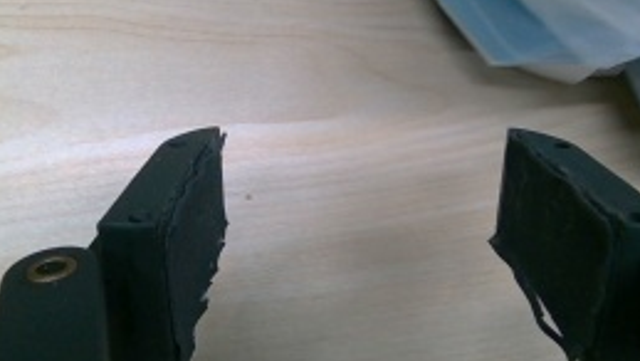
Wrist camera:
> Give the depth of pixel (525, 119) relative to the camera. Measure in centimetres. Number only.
15.5
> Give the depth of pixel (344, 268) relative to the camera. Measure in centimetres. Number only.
12.9
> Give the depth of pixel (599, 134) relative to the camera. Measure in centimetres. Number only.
15.6
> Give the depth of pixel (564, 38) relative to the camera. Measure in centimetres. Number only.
12.3
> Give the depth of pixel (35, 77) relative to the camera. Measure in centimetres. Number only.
13.9
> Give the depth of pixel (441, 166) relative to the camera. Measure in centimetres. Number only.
14.4
